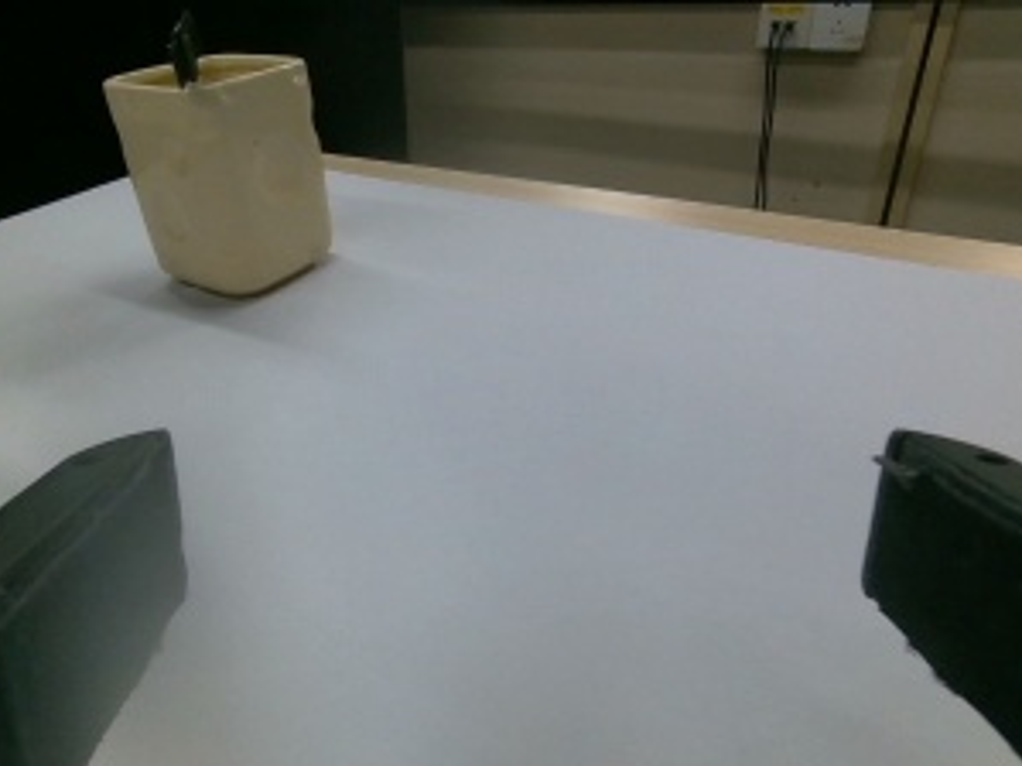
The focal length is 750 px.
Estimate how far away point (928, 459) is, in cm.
8.3
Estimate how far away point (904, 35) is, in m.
1.201
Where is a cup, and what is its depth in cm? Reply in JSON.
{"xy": [220, 135], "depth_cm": 34.8}
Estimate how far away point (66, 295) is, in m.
0.422
